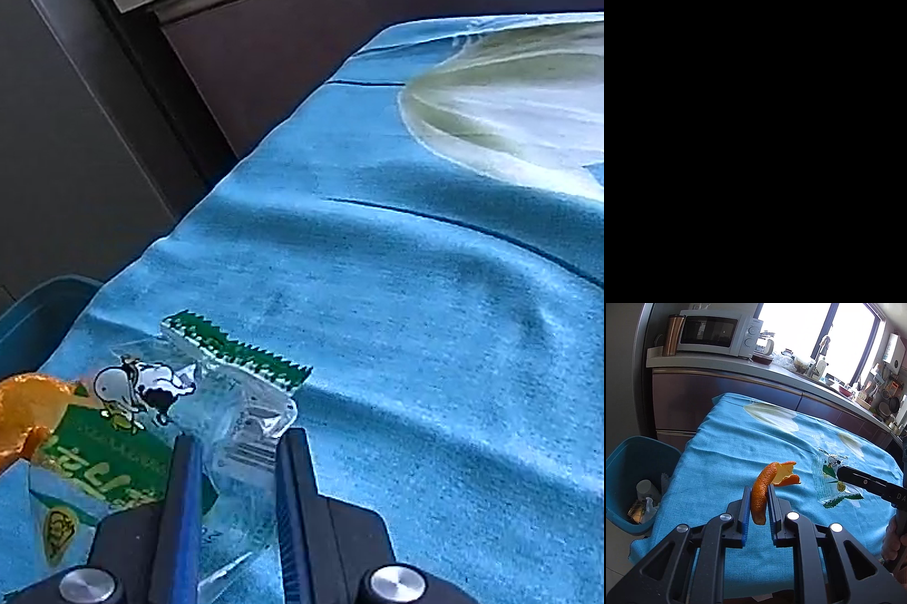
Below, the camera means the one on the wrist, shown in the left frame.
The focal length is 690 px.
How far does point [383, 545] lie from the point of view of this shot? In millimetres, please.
about 90 mm

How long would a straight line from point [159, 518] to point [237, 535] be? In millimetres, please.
about 39 mm

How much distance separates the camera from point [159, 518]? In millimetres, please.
about 94 mm

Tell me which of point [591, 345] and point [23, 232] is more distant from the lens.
point [23, 232]

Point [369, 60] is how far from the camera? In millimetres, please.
about 398 mm

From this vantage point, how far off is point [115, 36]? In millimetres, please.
about 721 mm

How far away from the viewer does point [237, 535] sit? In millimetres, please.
about 129 mm

